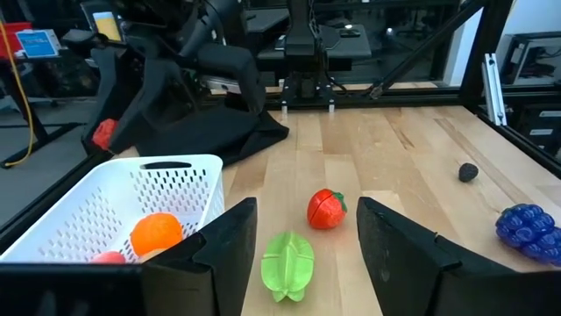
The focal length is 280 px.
Prompt: Is it wrong to say that the light green fruit seen at 287,262 sits right of the orange ball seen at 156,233 from the camera's point of view?
Response: no

Prompt: If the photo is flipped horizontally, on which side of the light green fruit seen at 287,262 would the orange ball appear: right or left?
Response: right

